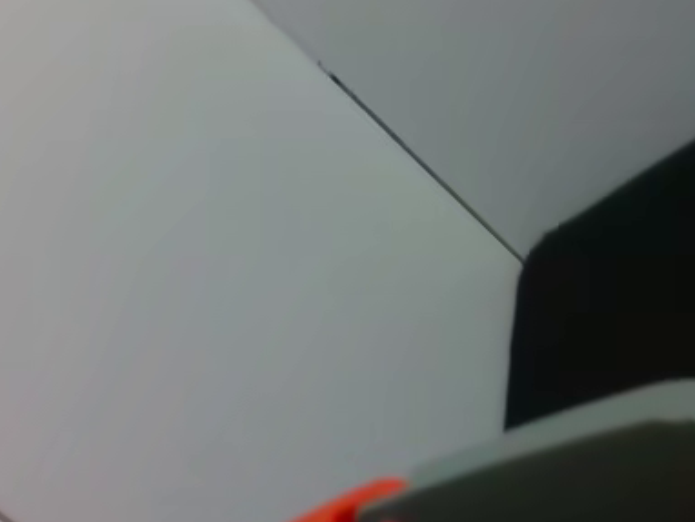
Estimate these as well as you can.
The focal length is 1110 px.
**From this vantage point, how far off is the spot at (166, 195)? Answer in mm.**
Maybe 534 mm.

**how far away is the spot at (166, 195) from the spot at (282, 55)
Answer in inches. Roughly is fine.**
Somewhere around 7 in.

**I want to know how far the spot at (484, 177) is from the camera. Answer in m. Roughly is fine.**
I'd say 0.73 m.

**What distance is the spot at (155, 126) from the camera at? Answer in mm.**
Approximately 554 mm.

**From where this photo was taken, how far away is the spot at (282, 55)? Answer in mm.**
Maybe 670 mm.

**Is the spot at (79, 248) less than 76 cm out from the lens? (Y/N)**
Y

